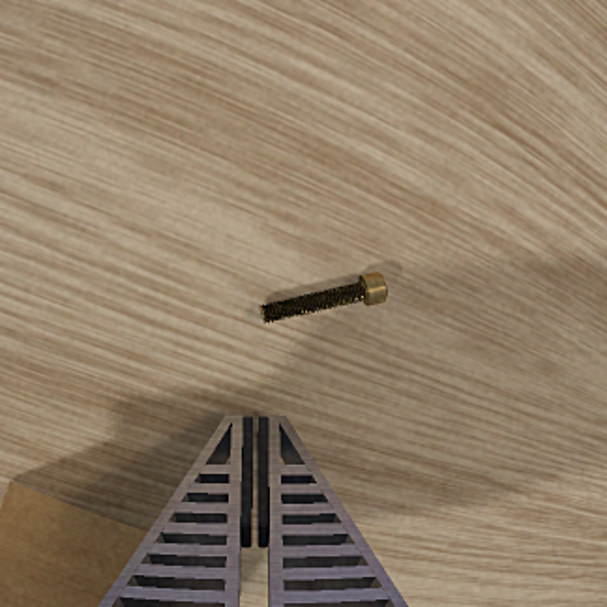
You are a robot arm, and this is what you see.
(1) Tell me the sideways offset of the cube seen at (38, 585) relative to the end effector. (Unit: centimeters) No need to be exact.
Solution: Left 4 cm
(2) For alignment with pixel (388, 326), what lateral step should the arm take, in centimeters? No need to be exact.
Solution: Right 3 cm
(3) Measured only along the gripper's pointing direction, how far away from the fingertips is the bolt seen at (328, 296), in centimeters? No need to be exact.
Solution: Approx. 1 cm
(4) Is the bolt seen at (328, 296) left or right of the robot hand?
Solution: Right
